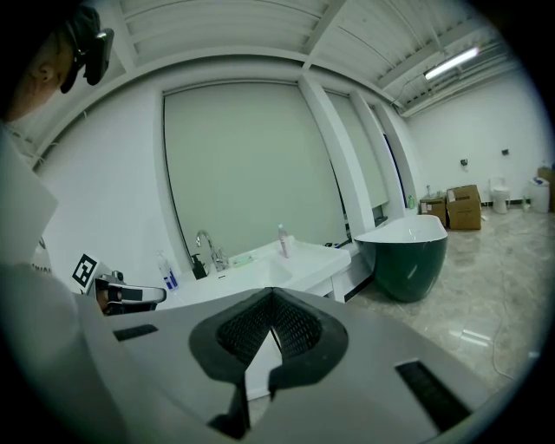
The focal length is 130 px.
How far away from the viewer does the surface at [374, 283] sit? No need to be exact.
1.13 m
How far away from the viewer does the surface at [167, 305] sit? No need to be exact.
0.41 m
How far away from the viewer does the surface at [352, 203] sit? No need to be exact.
1.22 m
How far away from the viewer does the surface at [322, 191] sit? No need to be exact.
1.24 m
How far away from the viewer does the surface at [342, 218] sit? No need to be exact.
1.32 m
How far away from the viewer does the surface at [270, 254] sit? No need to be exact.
0.79 m
